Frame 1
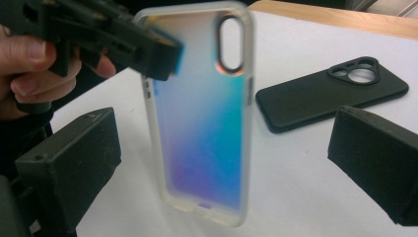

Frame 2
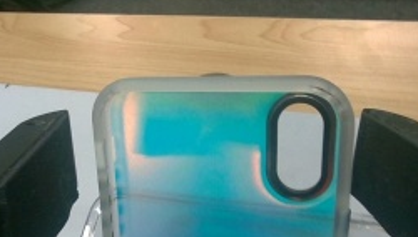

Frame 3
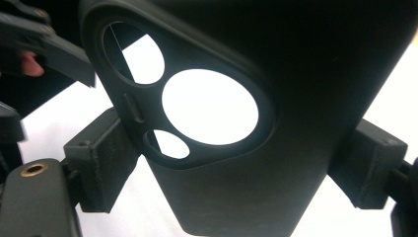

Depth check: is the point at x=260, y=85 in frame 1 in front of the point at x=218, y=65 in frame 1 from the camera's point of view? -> No.
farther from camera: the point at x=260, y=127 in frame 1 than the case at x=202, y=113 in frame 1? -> Yes.
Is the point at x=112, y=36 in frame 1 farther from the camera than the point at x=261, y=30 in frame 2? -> No.
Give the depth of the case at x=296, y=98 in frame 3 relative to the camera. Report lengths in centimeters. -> Around 6.2cm.
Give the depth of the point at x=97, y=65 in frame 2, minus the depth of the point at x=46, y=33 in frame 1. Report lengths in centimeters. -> 18.5cm.
